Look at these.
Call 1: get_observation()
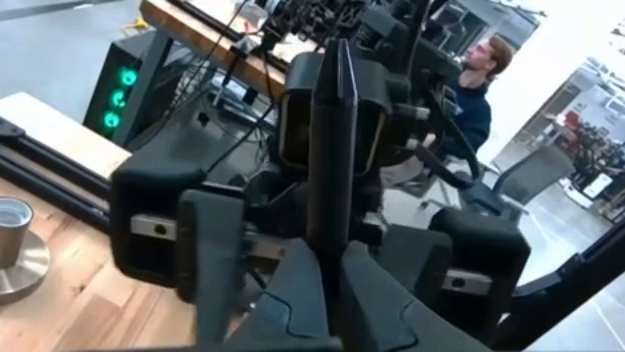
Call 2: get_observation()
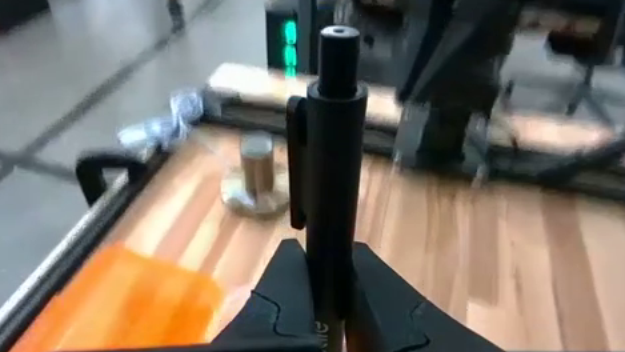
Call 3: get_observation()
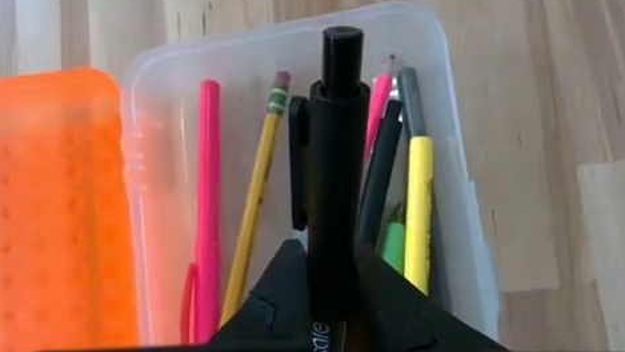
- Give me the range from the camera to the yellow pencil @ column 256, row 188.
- 0.19 metres
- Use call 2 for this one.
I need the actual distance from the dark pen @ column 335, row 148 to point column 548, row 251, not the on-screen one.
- 0.51 metres
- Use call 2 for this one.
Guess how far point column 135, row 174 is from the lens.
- 0.55 metres
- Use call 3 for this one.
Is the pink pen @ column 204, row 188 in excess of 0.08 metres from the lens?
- yes
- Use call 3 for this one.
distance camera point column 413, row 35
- 0.19 metres
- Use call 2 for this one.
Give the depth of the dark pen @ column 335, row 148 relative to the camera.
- 0.08 metres
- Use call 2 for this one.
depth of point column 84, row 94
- 2.38 metres
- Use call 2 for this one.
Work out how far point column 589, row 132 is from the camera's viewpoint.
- 0.66 metres
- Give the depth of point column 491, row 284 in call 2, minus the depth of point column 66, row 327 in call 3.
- 0.27 metres
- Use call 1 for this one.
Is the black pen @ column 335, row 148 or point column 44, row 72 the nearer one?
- the black pen @ column 335, row 148
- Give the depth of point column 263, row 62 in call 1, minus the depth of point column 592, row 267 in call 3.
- 1.35 metres
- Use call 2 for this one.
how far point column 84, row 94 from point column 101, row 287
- 2.30 metres
